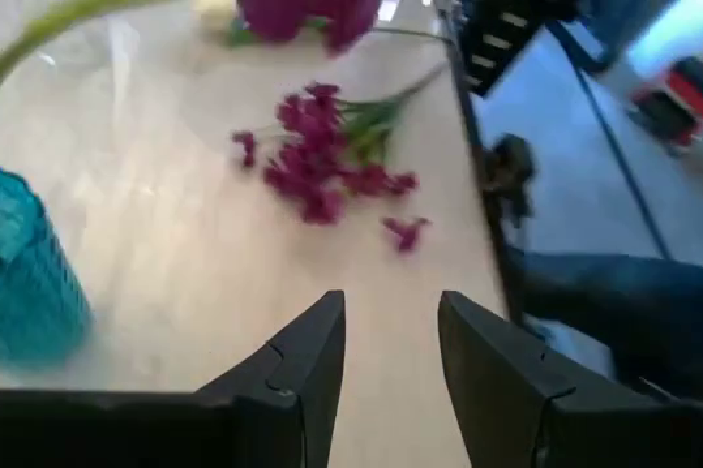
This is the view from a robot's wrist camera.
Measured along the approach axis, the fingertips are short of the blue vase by 46 millimetres.
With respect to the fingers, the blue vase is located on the left.
